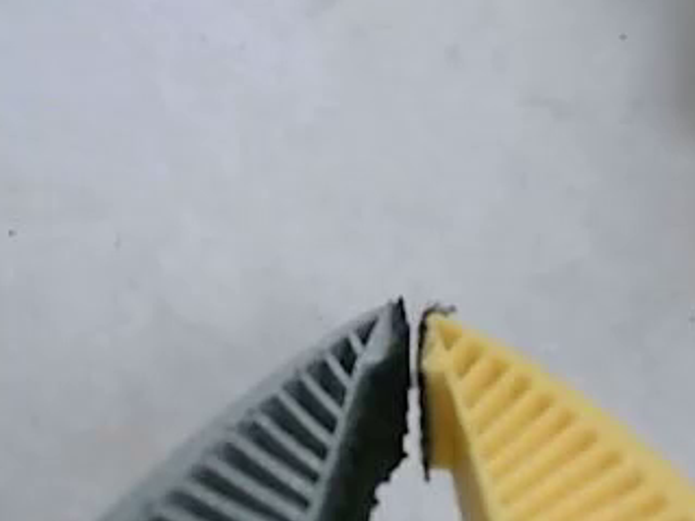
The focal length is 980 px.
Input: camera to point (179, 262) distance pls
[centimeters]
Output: 22.6 cm
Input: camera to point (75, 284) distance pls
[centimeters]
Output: 23.0 cm
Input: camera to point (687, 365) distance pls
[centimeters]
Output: 18.6 cm
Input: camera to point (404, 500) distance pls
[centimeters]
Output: 18.8 cm
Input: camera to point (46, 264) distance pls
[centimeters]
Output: 23.5 cm
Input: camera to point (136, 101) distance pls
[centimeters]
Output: 25.4 cm
